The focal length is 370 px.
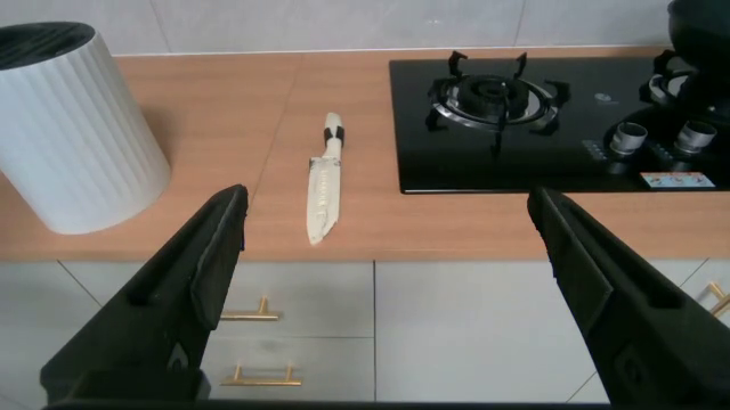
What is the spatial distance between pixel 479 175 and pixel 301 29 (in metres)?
0.546

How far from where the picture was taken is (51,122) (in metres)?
0.353

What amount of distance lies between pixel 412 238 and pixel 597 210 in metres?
0.227

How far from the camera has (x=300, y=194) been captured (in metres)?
0.480

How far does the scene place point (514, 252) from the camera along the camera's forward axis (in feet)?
1.326

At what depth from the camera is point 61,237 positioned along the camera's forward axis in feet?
1.430

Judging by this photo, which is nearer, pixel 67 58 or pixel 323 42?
pixel 67 58

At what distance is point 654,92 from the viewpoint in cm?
63.7

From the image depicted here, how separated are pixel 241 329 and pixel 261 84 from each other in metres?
0.450

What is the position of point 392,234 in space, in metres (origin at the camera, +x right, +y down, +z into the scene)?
(0.035, 0.034, 0.426)

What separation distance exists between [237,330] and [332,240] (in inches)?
10.01

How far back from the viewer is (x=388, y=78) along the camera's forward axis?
717 mm

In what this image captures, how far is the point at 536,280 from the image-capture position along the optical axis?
0.428 metres

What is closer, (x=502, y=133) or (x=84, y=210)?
(x=84, y=210)

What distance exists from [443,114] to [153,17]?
2.196 ft

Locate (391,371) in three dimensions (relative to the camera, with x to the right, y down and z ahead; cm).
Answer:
(5.4, 30.8, 67.8)

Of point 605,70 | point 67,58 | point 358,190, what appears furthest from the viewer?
point 605,70

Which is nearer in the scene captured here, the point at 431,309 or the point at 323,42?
the point at 431,309

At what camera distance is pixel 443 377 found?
2.310ft

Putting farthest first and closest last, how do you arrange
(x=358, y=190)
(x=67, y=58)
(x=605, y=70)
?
(x=605, y=70) > (x=358, y=190) > (x=67, y=58)

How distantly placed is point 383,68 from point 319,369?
1.941 feet

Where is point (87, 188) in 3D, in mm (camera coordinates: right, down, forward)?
(-300, -17, 401)

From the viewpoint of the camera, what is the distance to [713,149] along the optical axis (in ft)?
1.680
